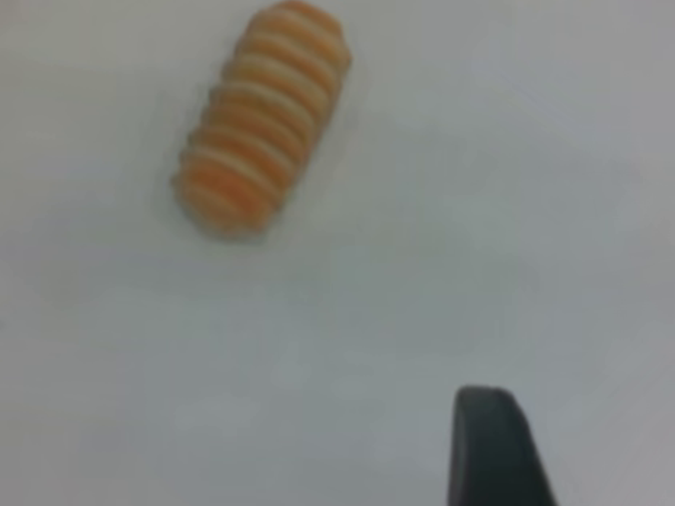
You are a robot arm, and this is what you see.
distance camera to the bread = 18 inches.
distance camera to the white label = No white label in this image.
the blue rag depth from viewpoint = Not in view.
